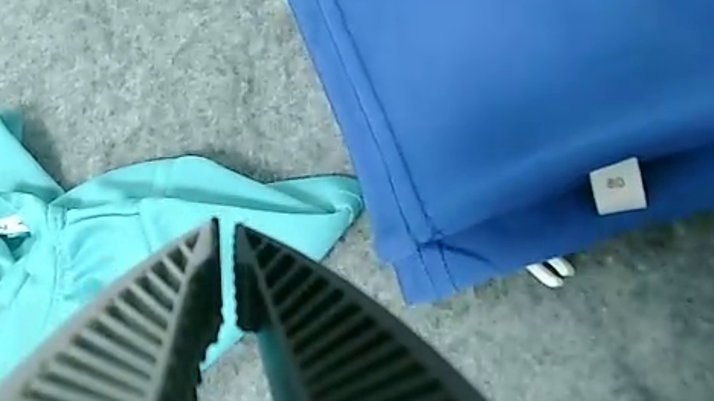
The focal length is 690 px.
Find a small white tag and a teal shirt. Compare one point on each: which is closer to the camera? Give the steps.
Small white tag: pixel (617, 185), depth ~ 21.8 cm
Teal shirt: pixel (9, 250), depth ~ 31.8 cm
Depths: 21.8 < 31.8
Closer: small white tag
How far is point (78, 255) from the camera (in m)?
0.286
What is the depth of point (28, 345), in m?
0.287
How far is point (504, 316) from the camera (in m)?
0.233
